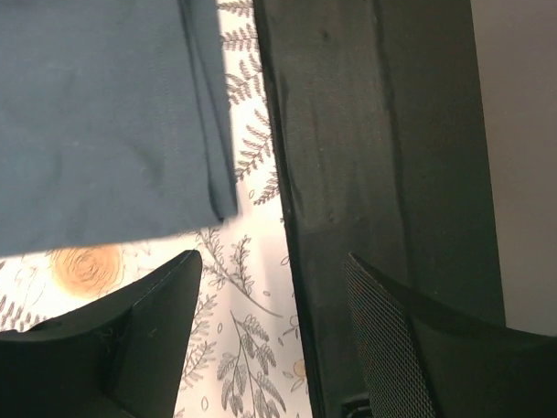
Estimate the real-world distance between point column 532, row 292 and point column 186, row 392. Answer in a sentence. In the real scene, point column 532, row 292 and point column 186, row 392 are separated by 8.6 inches, point to point.
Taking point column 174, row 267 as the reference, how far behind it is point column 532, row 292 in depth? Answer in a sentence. Point column 532, row 292 is more remote from the camera than point column 174, row 267 by 4.0 inches.
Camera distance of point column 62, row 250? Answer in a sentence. Point column 62, row 250 appears at a camera distance of 7.7 inches.
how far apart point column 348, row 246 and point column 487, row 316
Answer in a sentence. Between point column 348, row 246 and point column 487, row 316, the distance is 3.9 inches.
